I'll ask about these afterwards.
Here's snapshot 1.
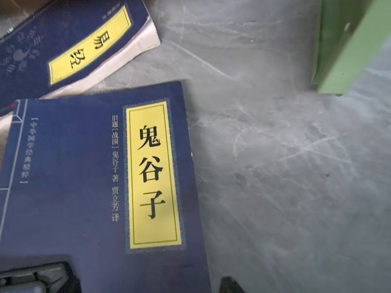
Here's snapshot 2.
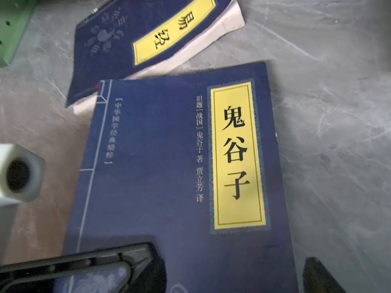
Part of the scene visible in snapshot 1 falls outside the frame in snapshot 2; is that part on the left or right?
right

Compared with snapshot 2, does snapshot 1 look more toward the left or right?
right

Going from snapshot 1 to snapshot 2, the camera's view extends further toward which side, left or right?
left

